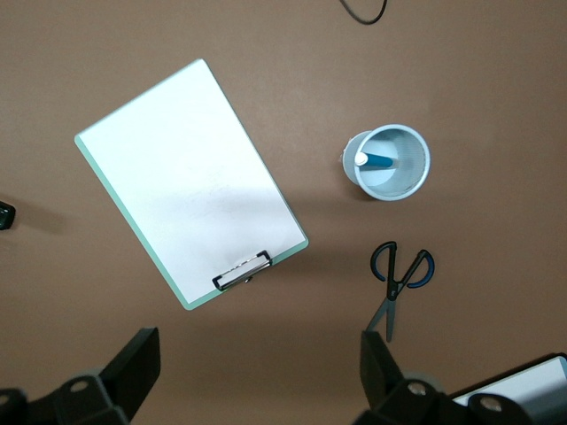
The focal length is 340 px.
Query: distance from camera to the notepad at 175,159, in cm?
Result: About 49.7cm.
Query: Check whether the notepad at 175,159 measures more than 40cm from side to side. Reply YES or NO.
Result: NO.
